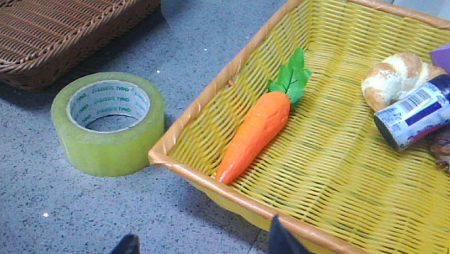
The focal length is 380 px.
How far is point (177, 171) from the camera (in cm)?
29.8
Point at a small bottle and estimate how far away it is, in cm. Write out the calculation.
Location: (404, 121)
Opposite edges: (409, 94), (431, 132)
Size in pixels = sqrt((431 - 409)**2 + (132 - 94)**2) = 44 px
Actual size ~ 4.3 cm
Distance from the camera = focal length * actual size / size in pixels = 380 * 4.3 / 44 = 37.1 cm
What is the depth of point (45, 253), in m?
0.33
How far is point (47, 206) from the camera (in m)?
0.36
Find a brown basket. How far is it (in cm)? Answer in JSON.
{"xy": [22, 29], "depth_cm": 53.5}
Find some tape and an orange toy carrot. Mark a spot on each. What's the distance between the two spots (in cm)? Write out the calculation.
Tape: pixel (110, 153), depth ~ 36.2 cm
Orange toy carrot: pixel (266, 119), depth ~ 39.0 cm
Offset in the image plane ~ 15.6 cm
Depth offset = 39.0 - 36.2 = 2.8 cm
Straight-line distance = sqrt(offset in the image plane**2 + depth offset**2) = sqrt(15.6**2 + 2.8**2) = 15.8 cm
